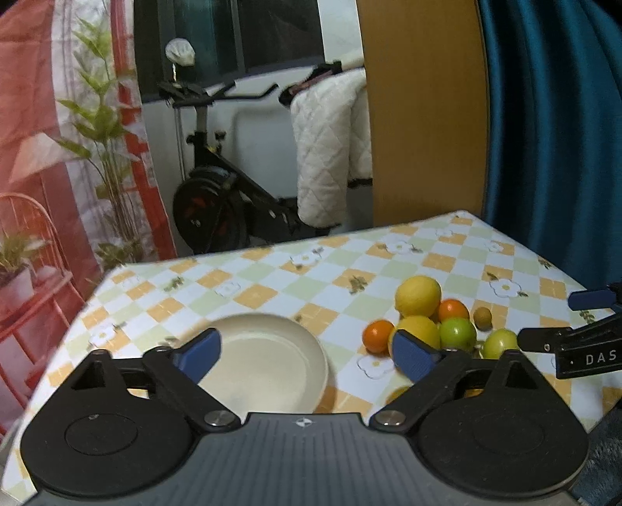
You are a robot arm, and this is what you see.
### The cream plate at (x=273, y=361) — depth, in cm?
Close to 32.8 centimetres.

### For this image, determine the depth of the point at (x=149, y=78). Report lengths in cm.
It's about 130.3 centimetres away.

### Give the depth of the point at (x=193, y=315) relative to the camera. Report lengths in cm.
It's about 42.9 centimetres away.

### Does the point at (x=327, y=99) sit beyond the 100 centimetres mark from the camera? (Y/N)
N

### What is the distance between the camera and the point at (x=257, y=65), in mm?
The point at (x=257, y=65) sits about 1315 millimetres away.

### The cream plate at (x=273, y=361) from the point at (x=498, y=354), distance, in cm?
Around 25.6 centimetres, point to point.

